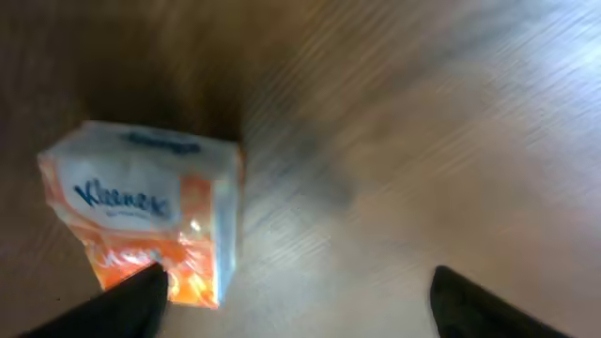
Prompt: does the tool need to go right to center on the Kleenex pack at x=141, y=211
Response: no

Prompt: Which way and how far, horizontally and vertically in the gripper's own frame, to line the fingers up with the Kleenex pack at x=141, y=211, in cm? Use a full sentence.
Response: The sideways and vertical offset from the gripper's axis to the Kleenex pack at x=141, y=211 is 4.8cm left and 2.1cm up.

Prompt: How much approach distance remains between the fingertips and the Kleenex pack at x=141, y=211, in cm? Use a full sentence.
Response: Measured along the approach axis, the fingertips are short of the Kleenex pack at x=141, y=211 by 0.6cm.

